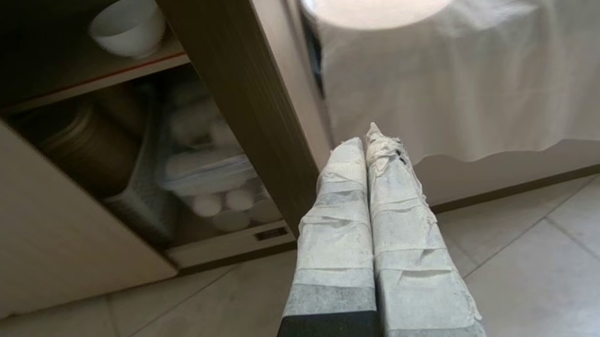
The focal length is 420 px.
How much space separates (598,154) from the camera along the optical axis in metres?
0.824

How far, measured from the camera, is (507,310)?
765 millimetres

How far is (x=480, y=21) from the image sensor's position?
0.583 m

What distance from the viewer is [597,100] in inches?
26.32

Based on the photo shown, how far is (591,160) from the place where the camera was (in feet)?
2.749

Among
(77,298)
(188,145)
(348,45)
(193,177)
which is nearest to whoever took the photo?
(348,45)

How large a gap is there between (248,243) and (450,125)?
510 mm

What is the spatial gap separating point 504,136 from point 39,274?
97.6cm

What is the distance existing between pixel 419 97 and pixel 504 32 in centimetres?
15.1

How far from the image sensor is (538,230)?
33.16 inches

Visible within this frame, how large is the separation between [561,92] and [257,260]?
0.727 m

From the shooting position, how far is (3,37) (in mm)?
896

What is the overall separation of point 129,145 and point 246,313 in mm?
441

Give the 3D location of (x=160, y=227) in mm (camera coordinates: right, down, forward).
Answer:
(-310, 133, 963)

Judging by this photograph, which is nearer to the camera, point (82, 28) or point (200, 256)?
point (82, 28)

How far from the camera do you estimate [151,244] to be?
2.965ft

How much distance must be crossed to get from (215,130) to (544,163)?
68.2 cm

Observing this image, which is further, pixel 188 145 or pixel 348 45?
pixel 188 145

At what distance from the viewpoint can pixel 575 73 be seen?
0.629 metres

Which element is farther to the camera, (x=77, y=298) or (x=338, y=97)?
(x=77, y=298)

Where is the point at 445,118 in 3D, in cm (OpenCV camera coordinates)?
(24.3, -8.3, 67.7)

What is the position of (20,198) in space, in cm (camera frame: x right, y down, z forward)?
(-46.3, 5.0, 72.9)

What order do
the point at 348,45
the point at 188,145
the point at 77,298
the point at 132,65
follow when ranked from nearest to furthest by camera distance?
the point at 348,45 → the point at 132,65 → the point at 188,145 → the point at 77,298
